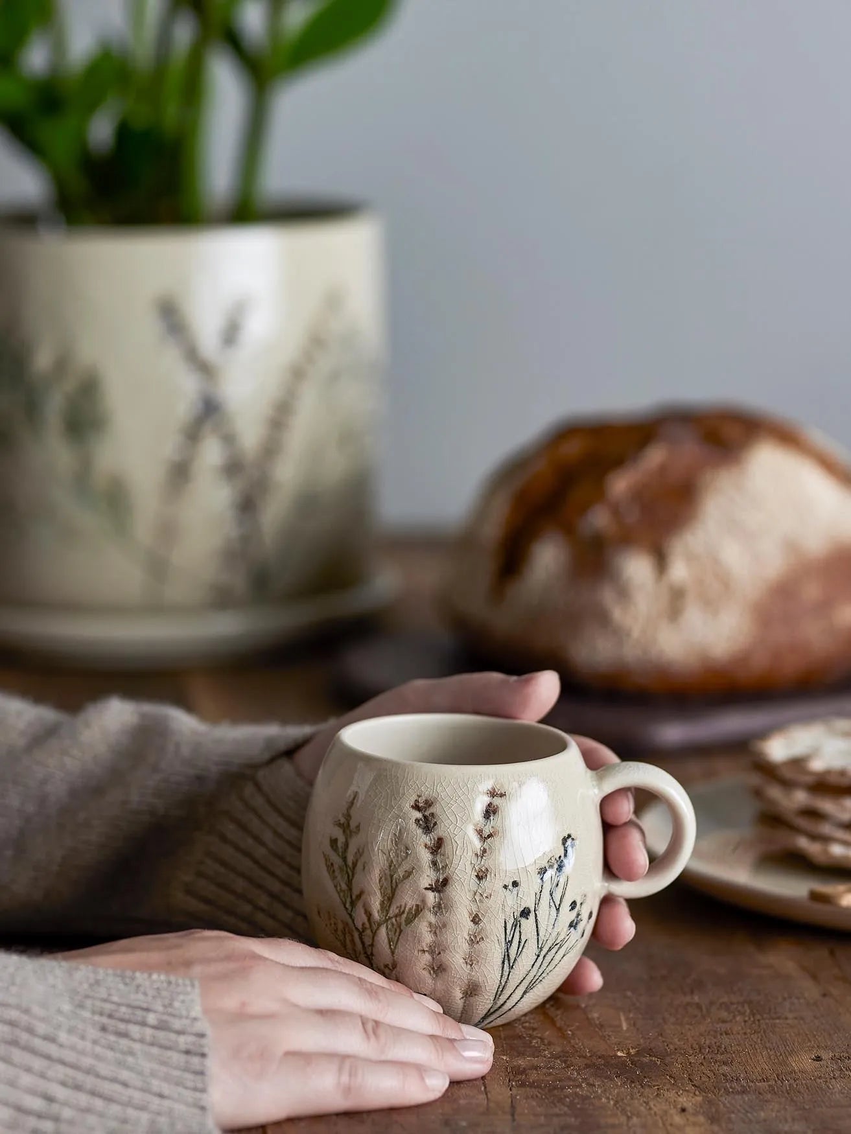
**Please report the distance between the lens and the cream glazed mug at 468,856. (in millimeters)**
701 millimeters from the camera.

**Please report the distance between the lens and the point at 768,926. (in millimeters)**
830 millimeters from the camera.

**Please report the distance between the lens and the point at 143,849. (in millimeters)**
839 millimeters from the camera.

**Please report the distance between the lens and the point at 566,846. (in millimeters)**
716 millimeters from the camera.

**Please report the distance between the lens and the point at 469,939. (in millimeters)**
707 millimeters from the camera.

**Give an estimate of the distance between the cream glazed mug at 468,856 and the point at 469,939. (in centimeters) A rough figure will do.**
Around 3 centimeters.

